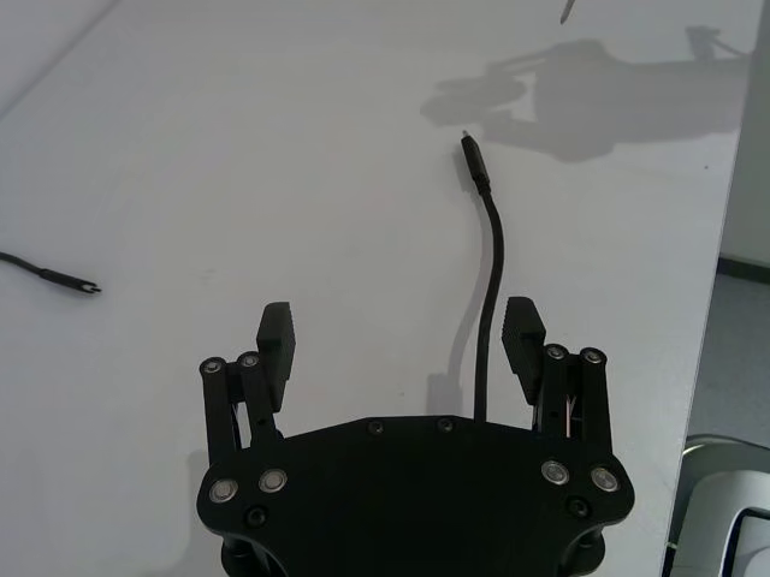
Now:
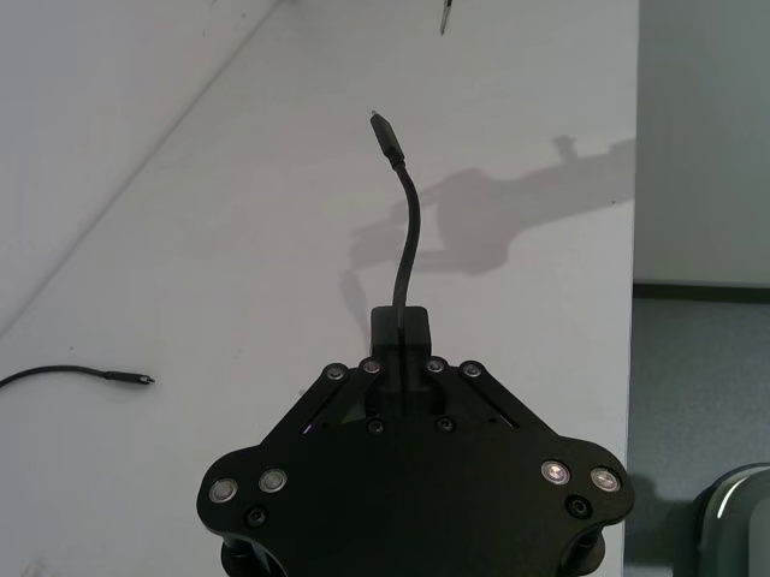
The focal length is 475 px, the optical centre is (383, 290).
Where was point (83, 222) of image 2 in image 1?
[35, 65]
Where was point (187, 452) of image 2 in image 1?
[133, 389]
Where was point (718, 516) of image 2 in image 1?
hidden
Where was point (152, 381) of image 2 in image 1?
[97, 291]
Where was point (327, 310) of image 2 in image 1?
[330, 233]
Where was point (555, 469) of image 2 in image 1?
on the gripper
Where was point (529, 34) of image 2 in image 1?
out of view
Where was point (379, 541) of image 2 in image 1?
on the gripper
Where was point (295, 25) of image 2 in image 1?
out of view
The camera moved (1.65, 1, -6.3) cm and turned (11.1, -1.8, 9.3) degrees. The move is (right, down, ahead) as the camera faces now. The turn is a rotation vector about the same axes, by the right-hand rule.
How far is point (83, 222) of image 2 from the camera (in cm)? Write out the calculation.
Match in image 1: (35, 65)
Lens distortion: small
Corrected for the turn = (35, 65) rotated by (-11.1, 1.8, -9.3) degrees = (54, 224)
Shift in x = 54 - 83 = -29 px
Pixels from centre = 54 - 383 = -329 px
Depth = (focal length * move right - pixels from centre * move ahead) / shift = (475 * 1.65 - (-329) * (-6.3)) / (-29) = (783.75 - 2072.7) / (-29) = -1288.95 / (-29) = 44.4 cm
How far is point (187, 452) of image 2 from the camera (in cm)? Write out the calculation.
Match in image 1: (133, 389)
Lens distortion: small
Corrected for the turn = (133, 389) rotated by (-11.1, 1.8, -9.3) degrees = (163, 529)
Shift in y = 529 - 452 = 77 px
Pixels from centre = 529 - 290 = 239 px
Depth = (focal length * move down - pixels from centre * move ahead) / shift = (475 * 1 - 239 * (-6.3)) / 77 = (475 - (-1505.7)) / 77 = 1980.7 / 77 = 25.7 cm
